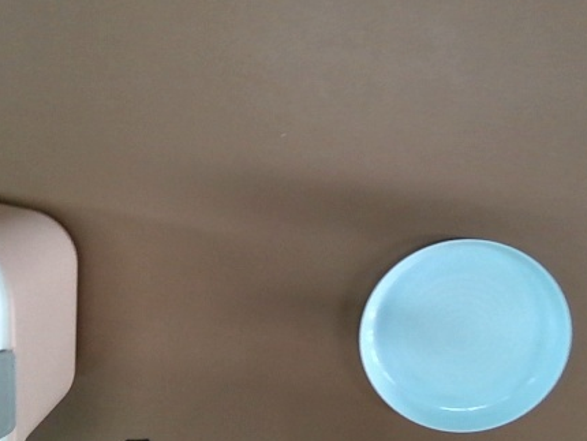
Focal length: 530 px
(1) How far apart are the point at column 268, row 378 and the point at column 62, row 425 in real space, point to point in mm? Roughly is fine. Just the number.
Solution: 220
(2) How much distance separates the camera from the point at column 55, row 11 in mm? Roughly is fine. Just the number.
Solution: 470
(3) What depth does the camera see the point at column 268, row 378 at in mm? Roughly is fine. Just the number.
Solution: 499
(4) What's the distance to the point at column 250, row 43 from the camera position in mm? Roughly is fine. Just the number.
Solution: 450
(5) Roughly how far is the point at column 55, row 11 from the point at column 250, row 43 in the actual scene in mm? Roughly is fine. Just the number.
Solution: 164
